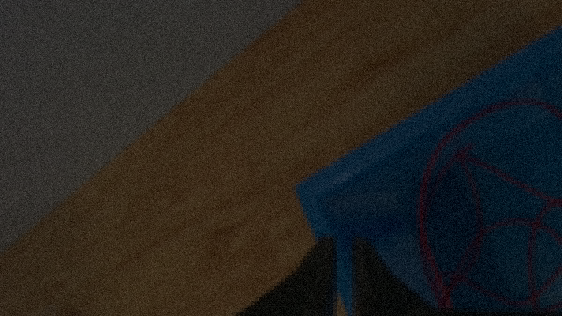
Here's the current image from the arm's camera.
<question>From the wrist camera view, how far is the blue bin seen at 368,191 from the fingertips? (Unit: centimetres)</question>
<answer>10.3</answer>
